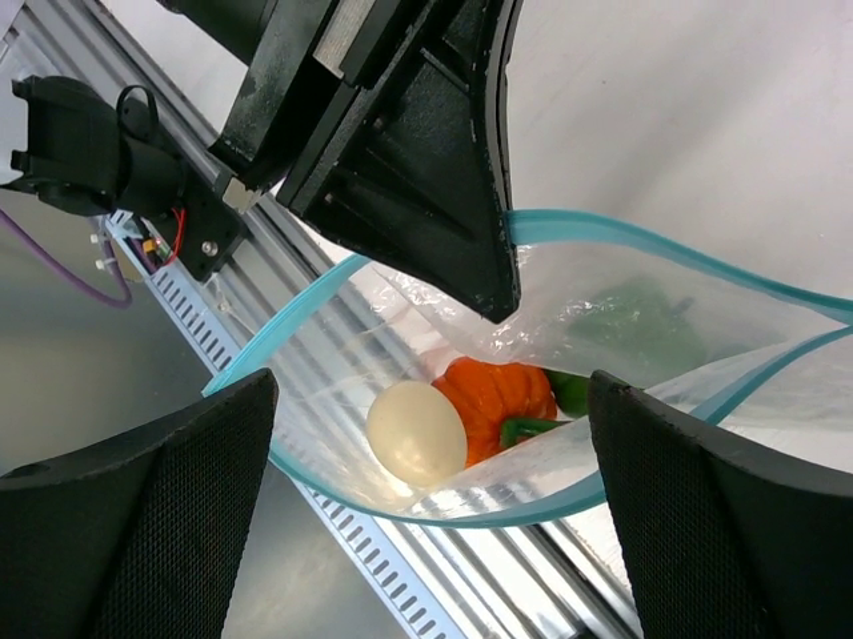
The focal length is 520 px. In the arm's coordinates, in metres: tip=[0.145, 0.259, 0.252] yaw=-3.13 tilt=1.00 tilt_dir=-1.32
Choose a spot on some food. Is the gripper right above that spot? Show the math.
Food: at (416, 433)
Where the gripper would land: (531, 364)
Offset right in the picture: about -0.051 m
Offset up in the picture: about -0.034 m
Picture right, in the arm's axes = (cos(yaw), sin(yaw)) = (cos(-3.13), sin(-3.13)) = (-1.000, -0.012)
Picture up, in the arm's axes = (-sin(yaw), cos(yaw)) = (0.012, -1.000)
Move = offset right * picture right + offset up * picture up = -0.051 * (-1.000, -0.012) + (-0.034) * (0.012, -1.000) = (0.051, 0.035) m
Goal = tip + move = (0.145, 0.259) + (0.051, 0.035) = (0.196, 0.294) m
Distance to move = sqrt(0.051^2 + 0.035^2) = 0.062 m
Lined up (within 0.02 m)? 0.062 >= 0.02, so no
